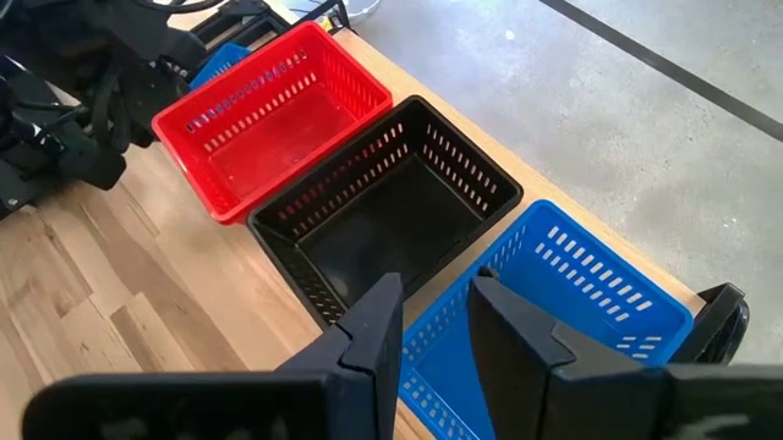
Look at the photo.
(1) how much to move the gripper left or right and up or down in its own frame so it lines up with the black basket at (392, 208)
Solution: The in-plane displacement from the gripper axis to the black basket at (392, 208) amounts to 1.5 centimeters left and 4.7 centimeters down.
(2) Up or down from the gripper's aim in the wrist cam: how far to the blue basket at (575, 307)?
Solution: Viewed through the wrist-mounted camera, the blue basket at (575, 307) is displaced vertically from the gripper's boresight by 10.3 centimeters down.
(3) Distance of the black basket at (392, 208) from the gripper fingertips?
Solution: The separation between the fingertips and the black basket at (392, 208) measures 21.5 centimeters.
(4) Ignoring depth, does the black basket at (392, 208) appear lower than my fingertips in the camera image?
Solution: No.
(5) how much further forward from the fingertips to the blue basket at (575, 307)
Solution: The forward offset of the blue basket at (575, 307) from the gripper's fingertips along the gripper's axis is 15.1 centimeters.
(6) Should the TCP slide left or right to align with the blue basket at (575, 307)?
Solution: To center on the blue basket at (575, 307), the arm must translate right.
